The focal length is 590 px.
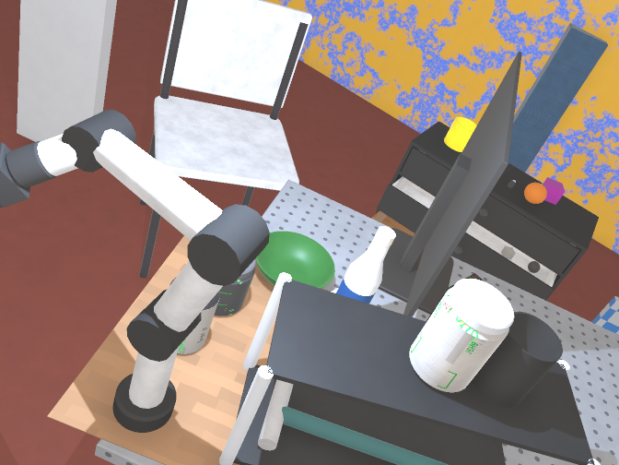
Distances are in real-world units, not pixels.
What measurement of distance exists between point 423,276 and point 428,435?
0.259 m

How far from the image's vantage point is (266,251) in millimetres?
1134

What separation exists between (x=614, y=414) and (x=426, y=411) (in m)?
0.625

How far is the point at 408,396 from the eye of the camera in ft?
2.391

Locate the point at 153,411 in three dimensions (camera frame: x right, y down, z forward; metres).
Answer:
(-0.205, 0.237, 0.794)

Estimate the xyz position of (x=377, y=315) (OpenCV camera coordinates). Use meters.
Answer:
(0.095, 0.116, 0.821)

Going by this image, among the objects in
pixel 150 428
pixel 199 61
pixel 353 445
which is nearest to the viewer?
pixel 150 428

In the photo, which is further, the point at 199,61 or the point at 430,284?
the point at 199,61

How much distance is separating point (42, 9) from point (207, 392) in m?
1.668

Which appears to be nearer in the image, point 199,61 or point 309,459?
point 309,459

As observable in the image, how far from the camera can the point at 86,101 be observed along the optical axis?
2166 mm

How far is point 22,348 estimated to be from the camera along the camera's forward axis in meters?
1.665

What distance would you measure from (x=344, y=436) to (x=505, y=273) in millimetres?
1199

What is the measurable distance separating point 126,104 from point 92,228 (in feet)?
2.858

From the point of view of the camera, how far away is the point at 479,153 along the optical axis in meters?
1.061

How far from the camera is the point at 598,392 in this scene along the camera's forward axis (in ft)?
3.800

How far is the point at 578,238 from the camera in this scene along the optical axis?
72.84 inches

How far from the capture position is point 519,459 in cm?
97.0

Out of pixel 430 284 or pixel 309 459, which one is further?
pixel 430 284

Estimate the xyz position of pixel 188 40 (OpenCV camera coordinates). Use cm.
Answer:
(-37.9, -60.4, 188.4)

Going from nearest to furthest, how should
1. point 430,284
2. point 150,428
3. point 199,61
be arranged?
point 150,428 → point 430,284 → point 199,61

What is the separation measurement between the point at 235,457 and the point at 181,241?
44.4cm

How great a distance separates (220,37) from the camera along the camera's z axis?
1897 mm
